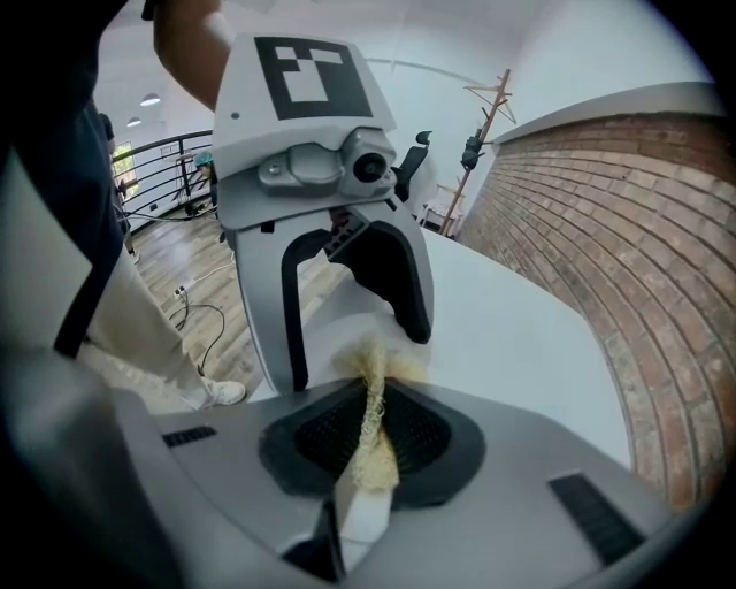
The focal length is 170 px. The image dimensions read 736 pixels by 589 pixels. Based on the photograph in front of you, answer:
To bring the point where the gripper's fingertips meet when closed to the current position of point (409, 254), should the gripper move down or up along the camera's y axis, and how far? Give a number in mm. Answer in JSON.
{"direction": "up", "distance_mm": 81}

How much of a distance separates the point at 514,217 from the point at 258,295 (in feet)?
4.396

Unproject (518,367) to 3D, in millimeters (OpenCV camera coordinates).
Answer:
(160, 85, 149)

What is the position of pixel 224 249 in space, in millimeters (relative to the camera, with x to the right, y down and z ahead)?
(-1380, -393, 1273)

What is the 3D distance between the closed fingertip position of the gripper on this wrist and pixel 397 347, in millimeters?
38

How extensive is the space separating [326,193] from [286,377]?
4.63 inches

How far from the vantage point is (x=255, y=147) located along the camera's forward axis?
2.59 inches

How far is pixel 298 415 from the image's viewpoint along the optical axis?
0.040 metres

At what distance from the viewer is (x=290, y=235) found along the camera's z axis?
0.096 metres

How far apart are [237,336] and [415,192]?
2.495m

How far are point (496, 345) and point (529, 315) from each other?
0.136 meters

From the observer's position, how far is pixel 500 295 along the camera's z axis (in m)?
0.246

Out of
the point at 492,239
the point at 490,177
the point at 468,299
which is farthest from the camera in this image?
the point at 490,177

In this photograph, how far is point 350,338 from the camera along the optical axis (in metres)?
0.131

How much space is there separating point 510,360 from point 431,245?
0.230 metres

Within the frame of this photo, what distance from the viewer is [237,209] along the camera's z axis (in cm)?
7.8

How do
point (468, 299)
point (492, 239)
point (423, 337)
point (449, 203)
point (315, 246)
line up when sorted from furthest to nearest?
point (449, 203) → point (492, 239) → point (468, 299) → point (423, 337) → point (315, 246)

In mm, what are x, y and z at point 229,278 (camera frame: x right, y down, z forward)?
(-1083, -94, 1064)

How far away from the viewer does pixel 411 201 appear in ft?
7.342

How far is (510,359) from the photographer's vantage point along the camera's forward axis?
15.5 cm

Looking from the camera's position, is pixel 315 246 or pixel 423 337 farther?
pixel 423 337

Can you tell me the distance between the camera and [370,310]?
6.26 inches

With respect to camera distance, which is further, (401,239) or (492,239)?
(492,239)

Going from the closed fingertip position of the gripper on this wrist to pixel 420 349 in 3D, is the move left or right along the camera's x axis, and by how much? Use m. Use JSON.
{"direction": "right", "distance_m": 0.047}

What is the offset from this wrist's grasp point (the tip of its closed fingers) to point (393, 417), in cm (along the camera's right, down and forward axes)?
(1.6, 0.1, -4.2)

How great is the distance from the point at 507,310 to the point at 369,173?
0.855 feet

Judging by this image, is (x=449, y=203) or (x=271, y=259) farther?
(x=449, y=203)
